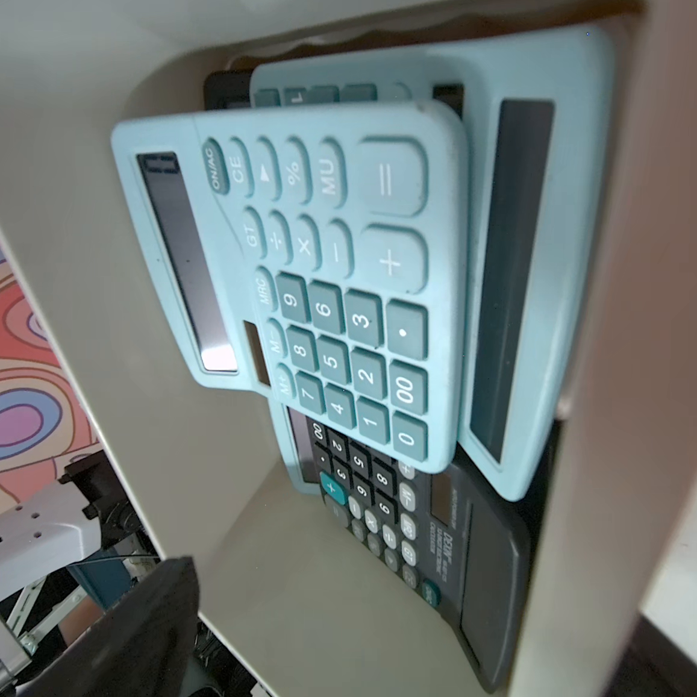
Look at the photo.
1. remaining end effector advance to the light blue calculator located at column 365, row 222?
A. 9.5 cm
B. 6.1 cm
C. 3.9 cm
B.
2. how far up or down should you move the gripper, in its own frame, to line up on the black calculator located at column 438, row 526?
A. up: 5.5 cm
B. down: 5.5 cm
B.
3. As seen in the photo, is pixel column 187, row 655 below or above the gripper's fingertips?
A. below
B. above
A.
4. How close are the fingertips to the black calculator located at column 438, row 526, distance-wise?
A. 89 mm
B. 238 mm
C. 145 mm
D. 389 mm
A.
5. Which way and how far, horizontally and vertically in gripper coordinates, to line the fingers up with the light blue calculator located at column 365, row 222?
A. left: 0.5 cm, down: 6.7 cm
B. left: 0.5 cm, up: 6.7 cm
B.
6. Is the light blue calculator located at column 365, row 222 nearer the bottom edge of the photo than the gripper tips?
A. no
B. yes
A.
